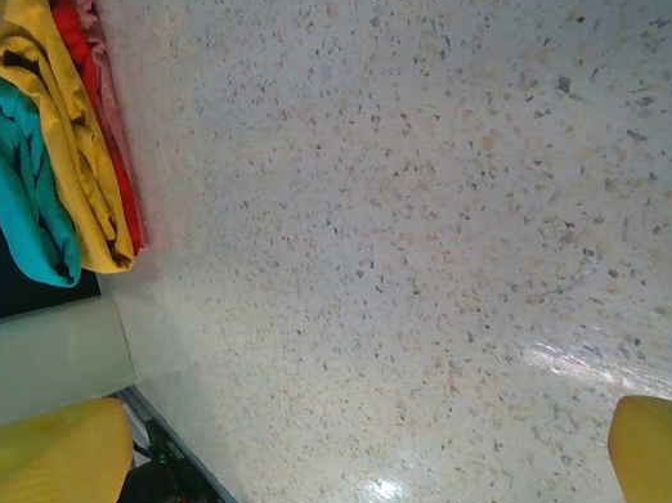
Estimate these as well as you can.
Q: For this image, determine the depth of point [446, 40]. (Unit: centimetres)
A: 14.2 cm
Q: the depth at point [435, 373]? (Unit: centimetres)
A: 18.2 cm
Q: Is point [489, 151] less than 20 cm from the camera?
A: yes
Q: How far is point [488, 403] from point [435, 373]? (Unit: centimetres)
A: 2.3 cm
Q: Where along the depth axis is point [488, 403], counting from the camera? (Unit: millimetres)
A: 164 mm
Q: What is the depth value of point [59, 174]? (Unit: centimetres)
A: 40.2 cm
